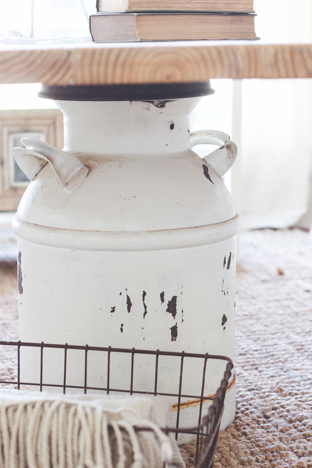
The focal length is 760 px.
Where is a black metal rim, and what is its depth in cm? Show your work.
Pixel: (128, 91)
Endpoints: (38, 94), (213, 90)
Span in pixels = √((213 − 38)² + (94 − 90)²) = 175 px
Actual span ≈ 26.0 cm
Distance from the camera = focal length × actual span ÷ span in pixels = 760 × 26.0 ÷ 175 = 112.9 cm
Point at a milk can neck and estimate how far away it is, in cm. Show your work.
Pixel: (126, 127)
Endpoints: (65, 129), (188, 125)
Span in pixels = √((188 − 65)² + (129 − 125)²) = 123 px
Actual span ≈ 19.2 cm
Distance from the camera = focal length × actual span ÷ span in pixels = 760 × 19.2 ÷ 123 = 118.6 cm
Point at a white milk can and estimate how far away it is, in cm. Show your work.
Pixel: (129, 244)
Endpoints: (113, 101), (181, 424)
Span in pixels = √((181 − 113)² + (424 − 101)²) = 330 px
Actual span ≈ 50.3 cm
Distance from the camera = focal length × actual span ÷ span in pixels = 760 × 50.3 ÷ 330 = 115.8 cm
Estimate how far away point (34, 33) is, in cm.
118.5
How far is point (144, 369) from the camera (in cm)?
115.9
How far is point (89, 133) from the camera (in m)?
1.186
